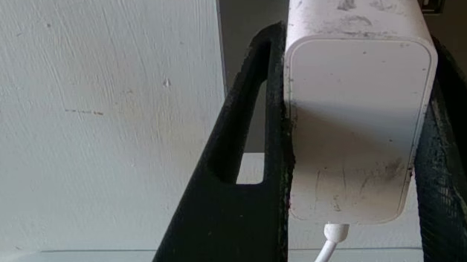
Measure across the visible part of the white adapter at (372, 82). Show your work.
Actual size ≈ 3.0 cm
Edge pixels: (285, 80), (432, 84)
Apparent size = √((432 - 285)² + (84 - 80)²) = 147 px
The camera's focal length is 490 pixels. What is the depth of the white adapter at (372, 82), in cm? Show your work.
Distance from the camera = focal length · actual size / apparent size = 490 · 3.0 / 147 = 10.0 cm
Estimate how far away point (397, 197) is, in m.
0.115
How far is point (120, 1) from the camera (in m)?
0.147
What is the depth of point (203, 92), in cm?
16.6
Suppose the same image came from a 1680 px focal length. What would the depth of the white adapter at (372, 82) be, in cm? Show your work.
Distance from the camera = focal length · actual size / apparent size = 1680 · 3.0 / 147 = 34.3 cm
